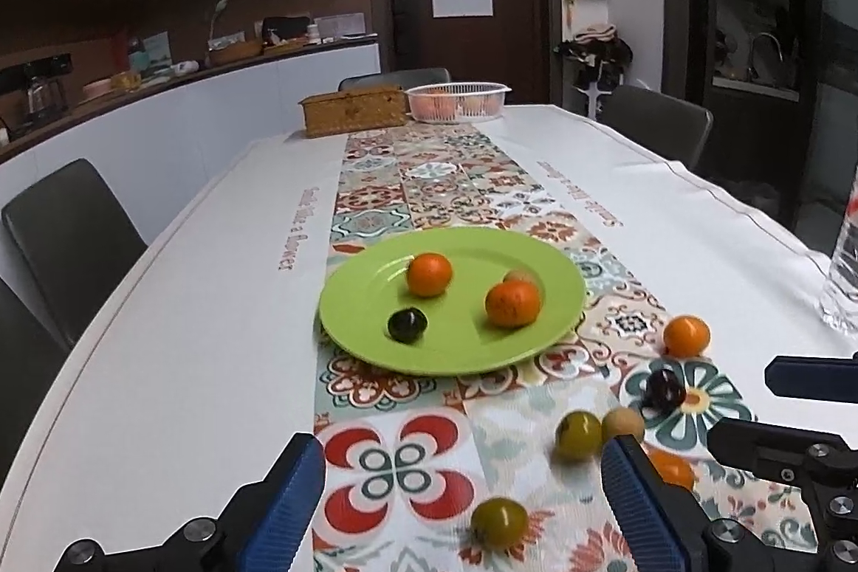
<question>To swap the tangerine near <687, 334> and the orange near <429, 274>, which way should someone at the camera slide the tangerine near <687, 334>, left or right?</question>
<answer>left</answer>
<question>From which side should air be blown at the tangerine near <687, 334> to move it toward the photo's middle, left or right?</question>
<answer>right</answer>
